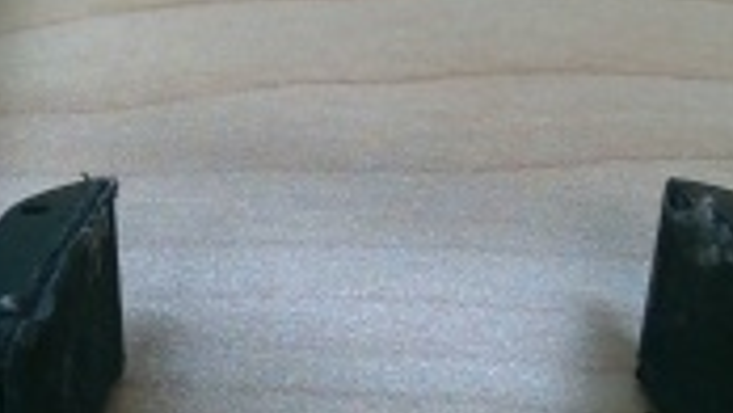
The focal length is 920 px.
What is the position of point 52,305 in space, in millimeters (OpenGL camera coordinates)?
(-25, -8, -71)

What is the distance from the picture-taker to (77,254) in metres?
0.08

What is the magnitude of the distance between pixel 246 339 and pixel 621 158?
55 millimetres

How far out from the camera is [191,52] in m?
0.13

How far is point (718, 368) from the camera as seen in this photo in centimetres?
8.2

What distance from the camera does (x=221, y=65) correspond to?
0.13m

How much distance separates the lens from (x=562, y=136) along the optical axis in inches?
4.93

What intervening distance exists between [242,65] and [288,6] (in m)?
0.01

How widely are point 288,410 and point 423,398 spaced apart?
16 mm

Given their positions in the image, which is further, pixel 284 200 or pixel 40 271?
pixel 284 200

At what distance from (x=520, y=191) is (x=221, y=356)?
0.04 meters

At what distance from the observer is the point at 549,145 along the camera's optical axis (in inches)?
4.90

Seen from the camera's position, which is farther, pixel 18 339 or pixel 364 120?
pixel 364 120

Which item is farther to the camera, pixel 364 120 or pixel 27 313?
pixel 364 120

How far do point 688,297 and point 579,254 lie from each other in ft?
0.10

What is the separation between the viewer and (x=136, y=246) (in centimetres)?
11.4

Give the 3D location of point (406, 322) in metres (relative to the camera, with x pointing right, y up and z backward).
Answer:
(0.005, -0.014, -0.111)

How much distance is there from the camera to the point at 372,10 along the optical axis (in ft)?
0.44

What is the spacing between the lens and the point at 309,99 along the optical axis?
0.13 meters

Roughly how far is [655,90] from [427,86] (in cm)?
3.2

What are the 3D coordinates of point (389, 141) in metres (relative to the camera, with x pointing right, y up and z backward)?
(0.003, 0.009, -0.123)
